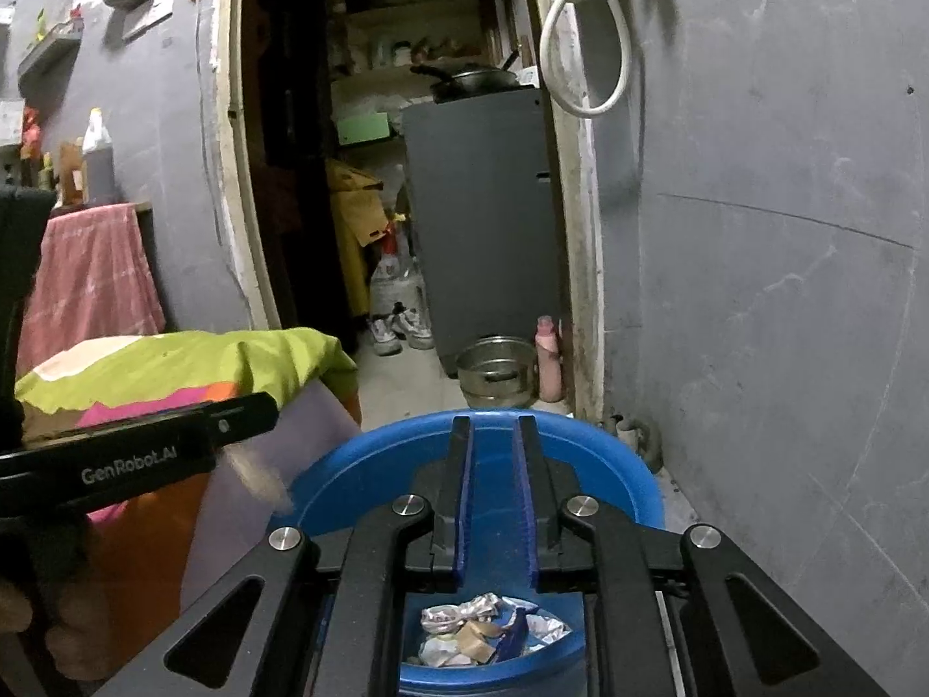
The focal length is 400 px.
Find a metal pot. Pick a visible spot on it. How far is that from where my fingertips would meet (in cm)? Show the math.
Where the fingertips would meet: pixel (490, 434), depth ≈ 12.9 cm
Metal pot: pixel (496, 367), depth ≈ 110.0 cm
Forward = object depth − fingertip depth = 110.0 − 12.9 = 97.1 cm
Right of the fingertips ≈ 2.5 cm
Down from the fingertips ≈ 8.4 cm
Total distance = √(forward² + right² + down²) = √(97.1² + 2.5² + 8.4²) = 97.5 cm
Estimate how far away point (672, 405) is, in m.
0.736
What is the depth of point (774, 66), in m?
0.294
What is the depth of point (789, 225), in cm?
35.7
